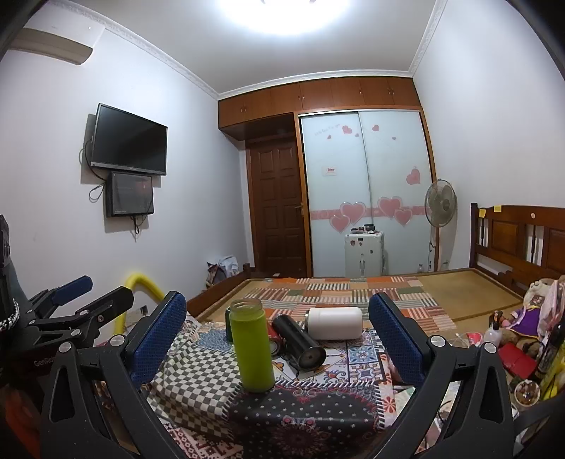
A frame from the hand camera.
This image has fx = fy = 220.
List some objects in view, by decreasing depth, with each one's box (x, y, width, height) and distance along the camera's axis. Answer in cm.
- brown wooden door: [248, 139, 59, 139], 307.9 cm
- brown wooden door: [219, 95, 26, 32], 247.1 cm
- brown wooden door: [244, 89, 28, 32], 236.4 cm
- brown wooden door: [270, 83, 33, 32], 225.8 cm
- brown wooden door: [300, 79, 34, 30], 215.5 cm
- brown wooden door: [330, 77, 34, 30], 205.1 cm
- brown wooden door: [359, 77, 35, 28], 195.1 cm
- white suitcase: [345, 232, 39, 46], 188.9 cm
- brown wooden door: [387, 77, 33, 29], 184.9 cm
- electric fan: [424, 179, 33, 48], 149.3 cm
- black television: [89, 103, 78, 72], 110.1 cm
- red can: [267, 323, 15, 34], 45.0 cm
- black tumbler: [272, 314, 54, 57], 38.2 cm
- green bottle: [229, 298, 45, 94], 32.0 cm

